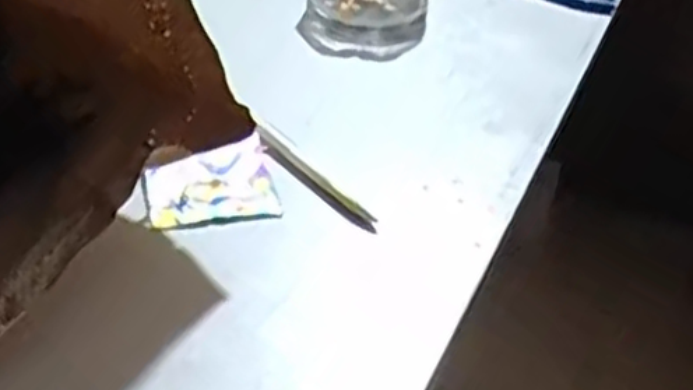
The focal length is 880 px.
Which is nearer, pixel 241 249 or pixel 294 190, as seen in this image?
pixel 241 249

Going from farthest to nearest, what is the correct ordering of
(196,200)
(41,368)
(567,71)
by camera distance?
(567,71), (196,200), (41,368)

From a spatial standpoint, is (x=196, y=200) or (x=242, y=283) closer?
(x=242, y=283)

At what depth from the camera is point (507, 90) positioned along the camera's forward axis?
0.767 metres

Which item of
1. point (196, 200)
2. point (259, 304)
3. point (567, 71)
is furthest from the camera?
point (567, 71)

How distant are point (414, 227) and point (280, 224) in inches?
3.45

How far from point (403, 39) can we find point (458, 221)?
0.273 meters

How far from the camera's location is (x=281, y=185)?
0.604m

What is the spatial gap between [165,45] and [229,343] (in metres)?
0.186

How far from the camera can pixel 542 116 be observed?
72.2 cm

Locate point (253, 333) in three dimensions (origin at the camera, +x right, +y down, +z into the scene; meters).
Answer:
(-0.051, 0.076, 0.489)

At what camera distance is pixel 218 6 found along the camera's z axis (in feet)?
3.056

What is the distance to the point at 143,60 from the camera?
55.8 cm

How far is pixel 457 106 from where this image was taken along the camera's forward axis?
0.758 meters

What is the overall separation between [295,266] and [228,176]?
0.337 feet

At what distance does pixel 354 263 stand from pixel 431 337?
0.088m

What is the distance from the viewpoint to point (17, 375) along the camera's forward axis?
0.429 meters

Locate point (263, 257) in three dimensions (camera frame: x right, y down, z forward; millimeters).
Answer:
(-50, 38, 537)

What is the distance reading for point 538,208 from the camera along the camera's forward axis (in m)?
1.509

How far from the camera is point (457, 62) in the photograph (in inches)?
31.60

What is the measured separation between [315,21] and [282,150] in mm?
225

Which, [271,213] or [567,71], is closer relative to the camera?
[271,213]

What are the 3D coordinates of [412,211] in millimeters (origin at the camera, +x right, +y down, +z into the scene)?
(44, 11, 592)
